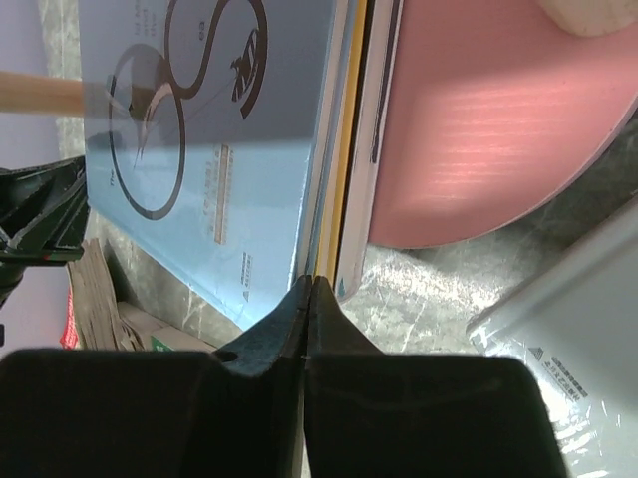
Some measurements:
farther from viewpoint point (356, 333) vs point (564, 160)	point (564, 160)
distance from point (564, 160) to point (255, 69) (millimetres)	112
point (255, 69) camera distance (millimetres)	144
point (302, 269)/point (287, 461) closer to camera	point (287, 461)
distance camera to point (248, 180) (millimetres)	154
